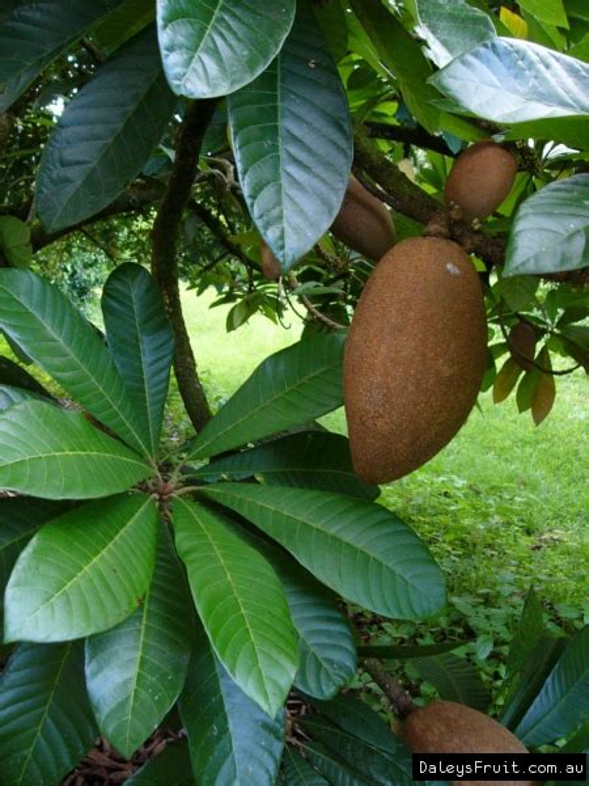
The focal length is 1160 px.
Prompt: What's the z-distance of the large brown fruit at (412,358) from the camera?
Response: The large brown fruit at (412,358) sits about 81.6 centimeters away.

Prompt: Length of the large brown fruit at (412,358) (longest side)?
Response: Maybe 17.7 centimeters.

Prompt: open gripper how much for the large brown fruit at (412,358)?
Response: I'd put it at 10.0 centimeters.

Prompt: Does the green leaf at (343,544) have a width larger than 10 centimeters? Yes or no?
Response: no

